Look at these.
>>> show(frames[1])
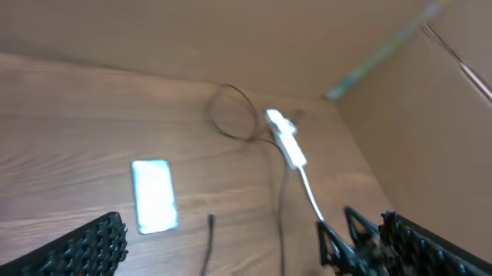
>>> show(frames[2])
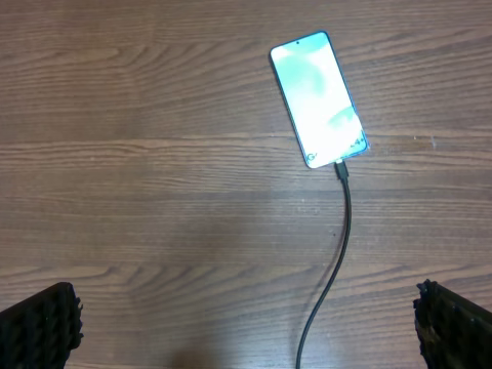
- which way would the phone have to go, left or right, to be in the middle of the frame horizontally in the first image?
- Right.
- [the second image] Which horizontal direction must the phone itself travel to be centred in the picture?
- Left.
